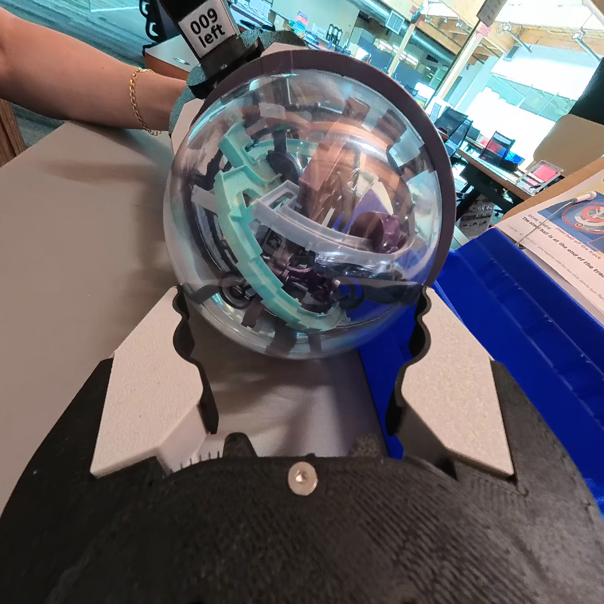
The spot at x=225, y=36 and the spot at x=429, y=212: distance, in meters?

0.249

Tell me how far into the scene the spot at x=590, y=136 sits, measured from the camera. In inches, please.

51.1

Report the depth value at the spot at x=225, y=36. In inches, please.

8.7

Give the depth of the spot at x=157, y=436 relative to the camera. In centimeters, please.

6.0

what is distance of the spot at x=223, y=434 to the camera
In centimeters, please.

15.1

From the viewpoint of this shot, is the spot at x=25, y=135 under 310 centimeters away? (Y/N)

Y.

